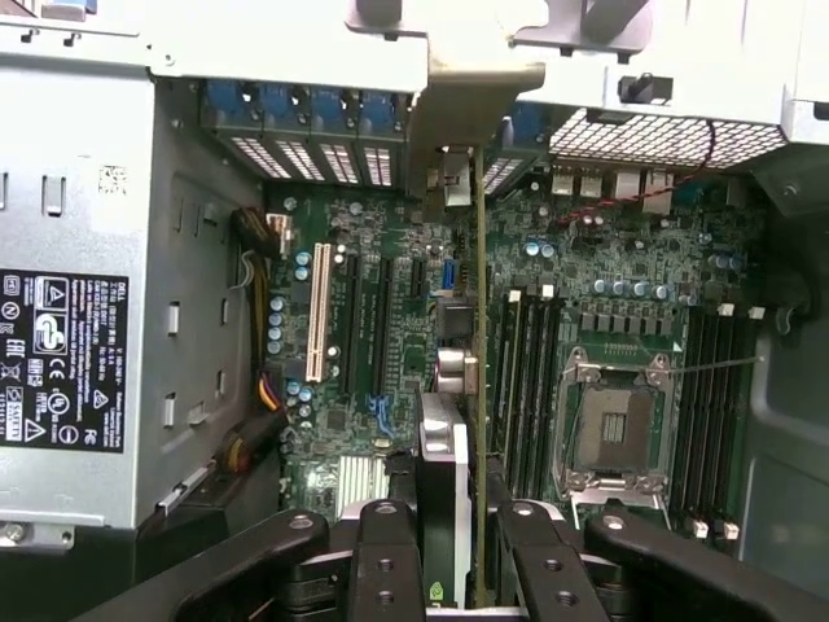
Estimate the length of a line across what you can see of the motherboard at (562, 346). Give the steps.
Real size ≈ 31.5 cm
Edge pixels: (268, 342), (751, 349)
Size in pixels = √((751 − 268)² + (349 − 342)²) = 483 px
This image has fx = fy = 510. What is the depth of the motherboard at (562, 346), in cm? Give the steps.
Depth = focal length × real size / size in pixels = 510 × 31.5 / 483 = 33.3 cm
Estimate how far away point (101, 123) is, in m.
0.178
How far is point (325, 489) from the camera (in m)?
0.332
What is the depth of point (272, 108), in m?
0.206
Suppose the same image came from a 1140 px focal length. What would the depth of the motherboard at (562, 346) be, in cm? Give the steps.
Depth = focal length × real size / size in pixels = 1140 × 31.5 / 483 = 74.3 cm
